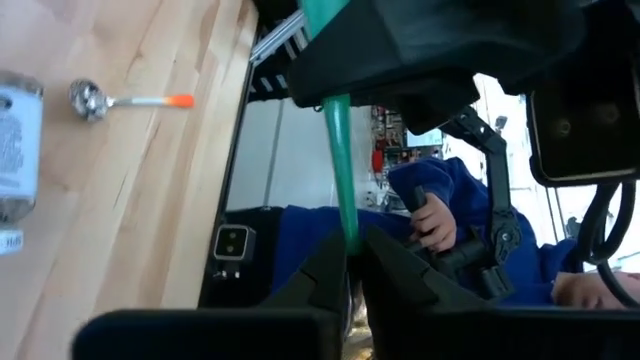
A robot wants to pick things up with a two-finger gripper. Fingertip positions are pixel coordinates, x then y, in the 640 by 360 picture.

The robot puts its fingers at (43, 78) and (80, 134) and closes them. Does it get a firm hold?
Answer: No

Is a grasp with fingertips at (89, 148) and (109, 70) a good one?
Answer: No

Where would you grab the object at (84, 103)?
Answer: [[83, 132], [85, 68]]

